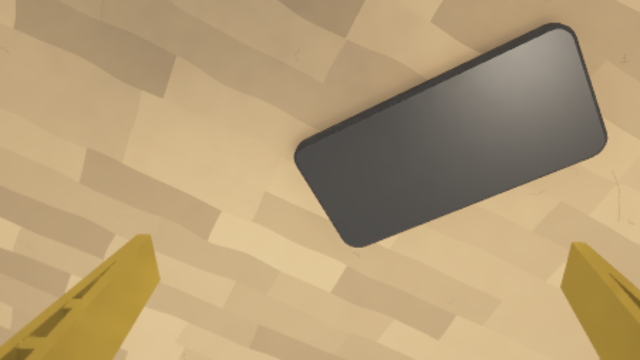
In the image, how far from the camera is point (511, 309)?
10.03 inches

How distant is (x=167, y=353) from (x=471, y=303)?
0.668 ft

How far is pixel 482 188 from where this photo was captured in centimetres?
21.3

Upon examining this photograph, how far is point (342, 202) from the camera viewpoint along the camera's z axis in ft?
0.748

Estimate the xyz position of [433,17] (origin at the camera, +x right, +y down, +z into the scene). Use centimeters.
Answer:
(5.0, -7.2, 18.8)

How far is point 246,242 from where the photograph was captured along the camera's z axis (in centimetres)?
25.8

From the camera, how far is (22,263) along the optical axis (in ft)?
0.946

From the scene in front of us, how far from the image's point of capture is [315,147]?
21.6cm

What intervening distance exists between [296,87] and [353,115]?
3.1cm

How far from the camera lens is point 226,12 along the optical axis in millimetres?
200

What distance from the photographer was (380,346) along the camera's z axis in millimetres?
282

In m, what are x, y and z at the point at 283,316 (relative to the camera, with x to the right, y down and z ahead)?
(-0.022, 0.085, 0.281)

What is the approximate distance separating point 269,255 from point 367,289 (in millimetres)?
62

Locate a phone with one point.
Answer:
(457, 138)
